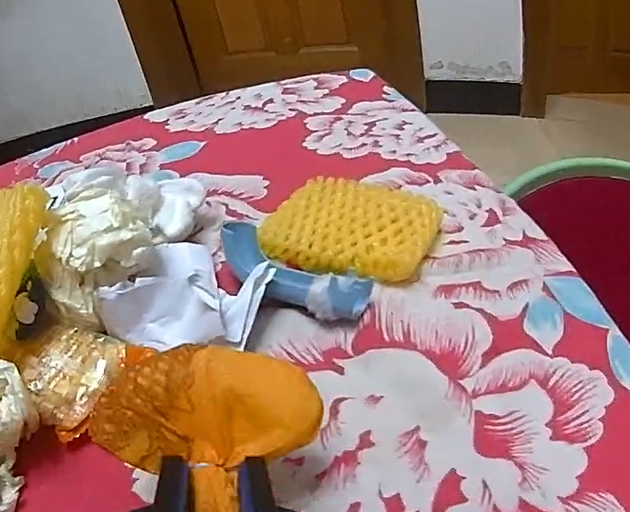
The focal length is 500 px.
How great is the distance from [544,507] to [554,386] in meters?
0.049

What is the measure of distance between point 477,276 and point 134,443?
0.540 feet

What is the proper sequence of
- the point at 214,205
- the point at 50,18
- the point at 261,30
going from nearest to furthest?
the point at 214,205 → the point at 50,18 → the point at 261,30

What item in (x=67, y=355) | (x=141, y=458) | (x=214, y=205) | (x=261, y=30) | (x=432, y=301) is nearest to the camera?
(x=141, y=458)

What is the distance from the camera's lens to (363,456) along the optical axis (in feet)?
0.509

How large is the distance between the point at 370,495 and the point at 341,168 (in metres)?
0.208

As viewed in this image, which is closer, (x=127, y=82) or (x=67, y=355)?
(x=67, y=355)

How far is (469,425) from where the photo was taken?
0.526ft

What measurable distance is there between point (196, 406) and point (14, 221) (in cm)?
12.0

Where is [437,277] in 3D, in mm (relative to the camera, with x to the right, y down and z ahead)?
(55, 8, 219)

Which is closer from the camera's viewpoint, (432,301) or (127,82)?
(432,301)

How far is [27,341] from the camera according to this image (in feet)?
0.610

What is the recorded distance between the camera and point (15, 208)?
175 mm

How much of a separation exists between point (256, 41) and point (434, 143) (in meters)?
1.722

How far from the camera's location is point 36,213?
17.4cm

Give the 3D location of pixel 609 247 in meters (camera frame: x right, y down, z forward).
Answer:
(0.243, -0.019, 0.355)

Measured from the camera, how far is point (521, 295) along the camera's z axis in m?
0.206

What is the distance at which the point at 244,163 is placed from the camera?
0.331 meters

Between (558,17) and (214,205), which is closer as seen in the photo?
(214,205)

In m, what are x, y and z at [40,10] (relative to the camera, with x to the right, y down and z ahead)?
(-0.948, -0.984, 1.499)

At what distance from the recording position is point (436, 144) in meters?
0.322

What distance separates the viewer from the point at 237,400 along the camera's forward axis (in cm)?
11.3

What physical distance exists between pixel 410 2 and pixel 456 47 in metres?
0.214
